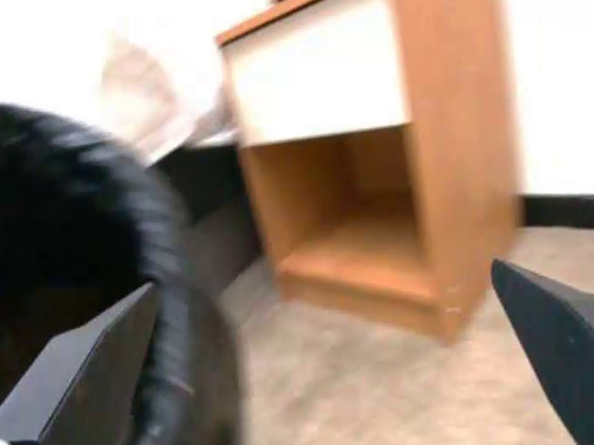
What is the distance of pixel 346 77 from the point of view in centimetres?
60.8

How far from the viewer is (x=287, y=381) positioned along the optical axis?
0.717m

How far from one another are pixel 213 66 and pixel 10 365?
604 millimetres

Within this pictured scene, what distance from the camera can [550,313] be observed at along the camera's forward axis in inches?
4.04

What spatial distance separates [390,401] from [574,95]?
49.8 centimetres

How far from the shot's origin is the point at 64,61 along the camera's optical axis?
605mm

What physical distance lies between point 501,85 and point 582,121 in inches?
5.49

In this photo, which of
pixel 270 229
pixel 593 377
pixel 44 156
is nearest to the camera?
pixel 593 377

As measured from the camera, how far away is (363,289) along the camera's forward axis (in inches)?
29.44

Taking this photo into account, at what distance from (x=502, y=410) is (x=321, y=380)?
0.272 metres

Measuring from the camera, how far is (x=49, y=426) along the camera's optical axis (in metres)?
0.073

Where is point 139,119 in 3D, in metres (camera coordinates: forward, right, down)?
(0.709, -0.266, -0.130)

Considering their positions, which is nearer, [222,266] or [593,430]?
[593,430]

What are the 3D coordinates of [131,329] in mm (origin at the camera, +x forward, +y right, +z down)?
(109, -43, 21)

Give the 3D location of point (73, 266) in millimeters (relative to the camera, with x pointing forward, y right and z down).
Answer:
(292, -157, 23)

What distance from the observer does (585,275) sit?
670 millimetres

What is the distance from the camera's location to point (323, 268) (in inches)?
32.95

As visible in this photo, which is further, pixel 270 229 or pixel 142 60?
pixel 270 229

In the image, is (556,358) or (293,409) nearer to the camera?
(556,358)

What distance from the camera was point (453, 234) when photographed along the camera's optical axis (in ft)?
2.115

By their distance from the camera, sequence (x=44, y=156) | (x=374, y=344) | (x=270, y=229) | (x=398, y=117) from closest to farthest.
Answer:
1. (x=44, y=156)
2. (x=398, y=117)
3. (x=374, y=344)
4. (x=270, y=229)

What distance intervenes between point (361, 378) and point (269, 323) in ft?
0.886

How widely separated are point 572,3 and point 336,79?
39.8 cm
